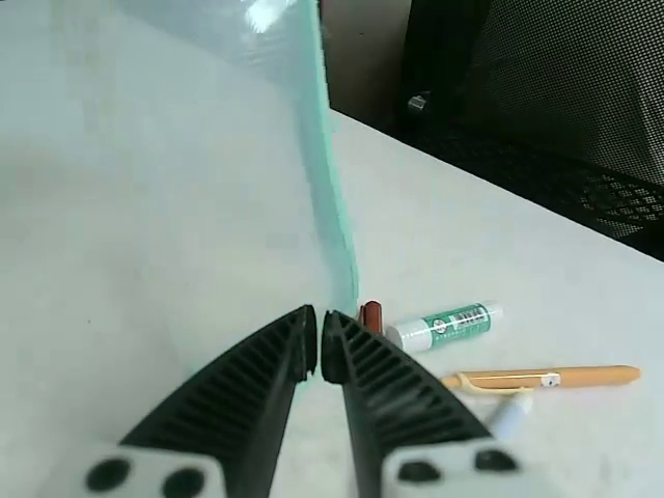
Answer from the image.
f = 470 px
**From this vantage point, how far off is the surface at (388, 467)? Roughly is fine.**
3in

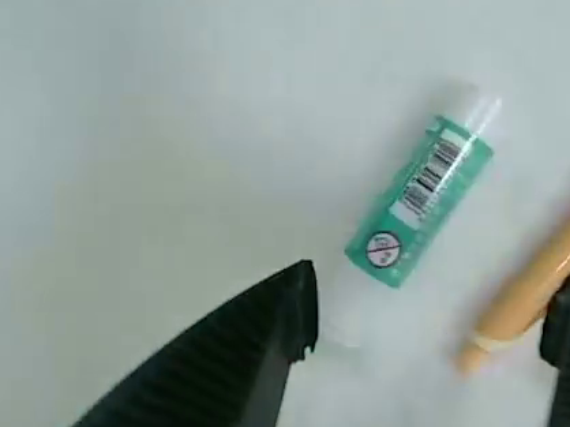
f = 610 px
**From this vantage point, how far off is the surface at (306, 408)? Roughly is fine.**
8in

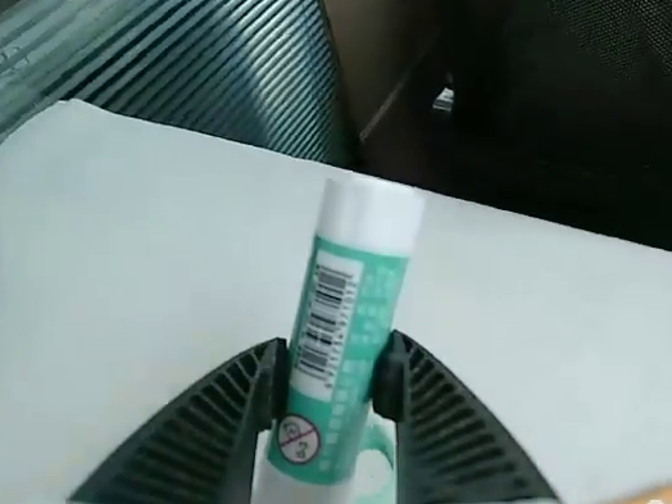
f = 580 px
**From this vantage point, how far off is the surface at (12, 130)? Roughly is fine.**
28in

